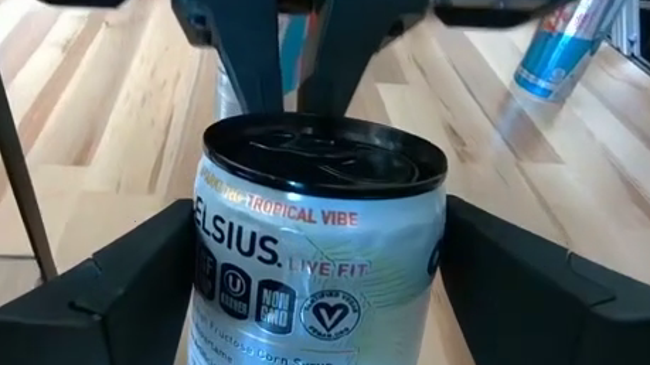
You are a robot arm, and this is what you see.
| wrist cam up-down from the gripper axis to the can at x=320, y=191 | up 0.8 inches |
